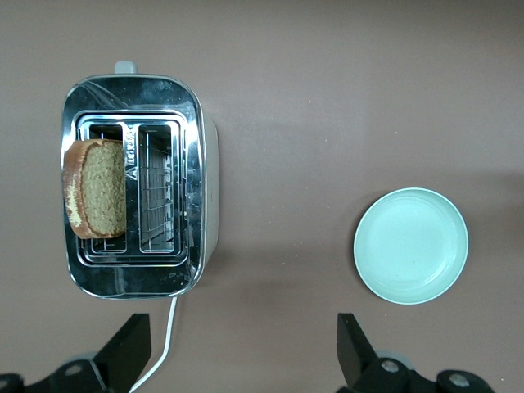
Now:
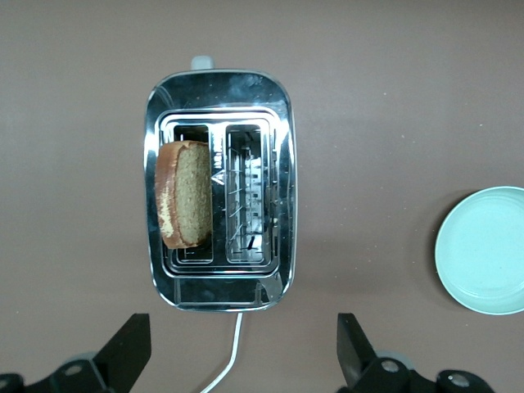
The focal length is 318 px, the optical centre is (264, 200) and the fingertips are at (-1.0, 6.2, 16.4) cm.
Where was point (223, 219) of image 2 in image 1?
[135, 212]
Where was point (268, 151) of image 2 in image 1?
[178, 150]
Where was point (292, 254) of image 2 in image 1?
[201, 244]
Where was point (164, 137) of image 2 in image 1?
[81, 135]
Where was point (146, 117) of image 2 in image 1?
[63, 116]
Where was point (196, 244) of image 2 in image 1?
[111, 235]
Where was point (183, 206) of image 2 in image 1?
[94, 199]
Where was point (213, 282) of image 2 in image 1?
[126, 270]
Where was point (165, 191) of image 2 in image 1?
[72, 184]
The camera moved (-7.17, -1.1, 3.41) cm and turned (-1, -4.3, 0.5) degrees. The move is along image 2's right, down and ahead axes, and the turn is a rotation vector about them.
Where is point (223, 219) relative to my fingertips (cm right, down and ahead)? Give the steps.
Same point in image 1: (135, 212)
Lens distortion: small
Without the rotation = (135, 212) rotated by (1, 4.3, -0.5) degrees = (162, 207)
Disparity in x = 162 - 223 = -61 px
Pixels from centre = 162 - 264 = -102 px
Depth = (focal length · move right - pixels from centre · move ahead) / disparity = (318 · (-7.17) - (-102) · 3.41) / (-61) = (-2280.06 - (-347.82)) / (-61) = -1932.24 / (-61) = 31.7 cm
Right of the camera = (x - centre x) · depth / focal length = (223 - 264) · 31.7 / 318 = -4.1 cm
Down from the camera = (y - centre y) · depth / focal length = (219 - 200) · 31.7 / 318 = 1.9 cm
From the fingertips = (right, down, depth) - fingertips = (-4.1, 1.9, 31.7) - (-1.0, 6.2, 16.4) = (-3.1, -4.3, 15.3) cm
Would the fingertips close on that exact spot? no
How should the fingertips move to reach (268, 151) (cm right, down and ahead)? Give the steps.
Same point in image 1: (178, 150)
Lens distortion: small
Without the rotation = (178, 150) rotated by (1, 4.3, -0.5) degrees = (202, 146)
Disparity in x = 202 - 268 = -66 px
Pixels from centre = 202 - 264 = -62 px
Depth = (focal length · move right - pixels from centre · move ahead) / disparity = (318 · (-7.17) - (-62) · 3.41) / (-66) = (-2280.06 - (-211.42)) / (-66) = -2068.64 / (-66) = 31.3 cm
Right of the camera = (x - centre x) · depth / focal length = (268 - 264) · 31.3 / 318 = 0.4 cm
Down from the camera = (y - centre y) · depth / focal length = (151 - 200) · 31.3 / 318 = -4.8 cm
From the fingertips = (right, down, depth) - fingertips = (0.4, -4.8, 31.3) - (-1.0, 6.2, 16.4) = (1.4, -11.0, 14.9) cm
Would the fingertips close on that exact spot? no
